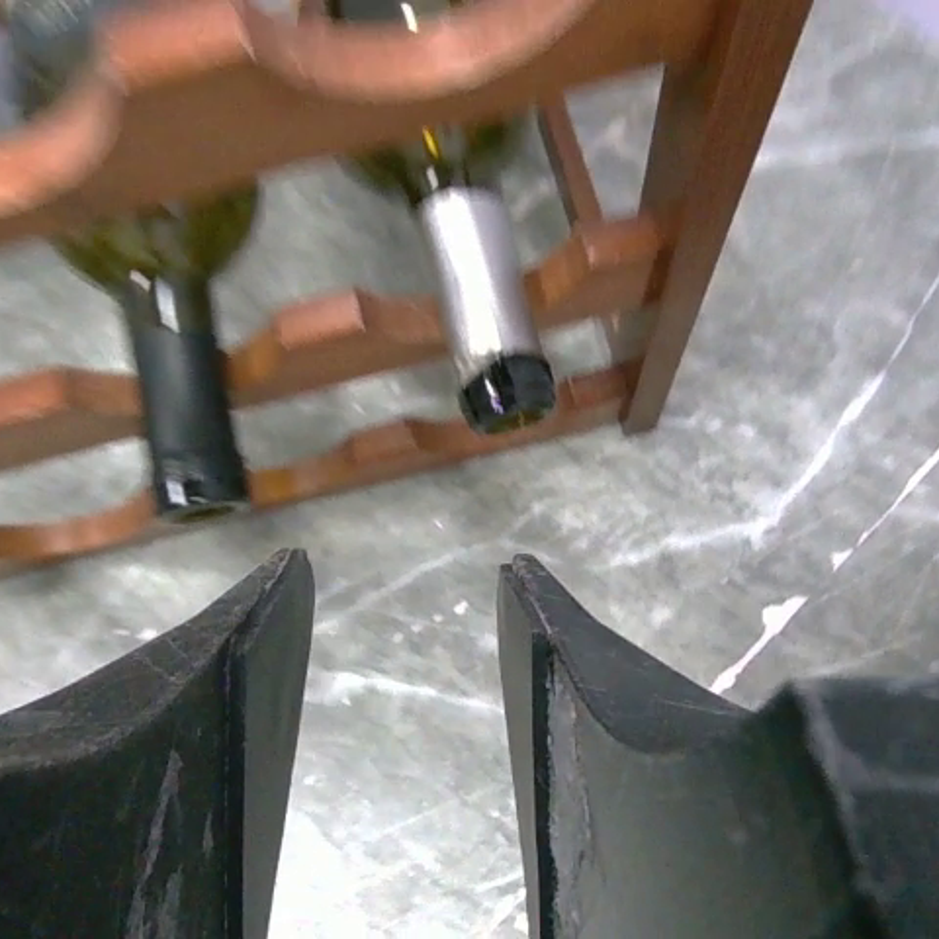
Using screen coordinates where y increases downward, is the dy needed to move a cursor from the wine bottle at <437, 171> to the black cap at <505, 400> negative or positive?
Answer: Positive
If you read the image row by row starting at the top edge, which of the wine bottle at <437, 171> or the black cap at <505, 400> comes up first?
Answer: The wine bottle
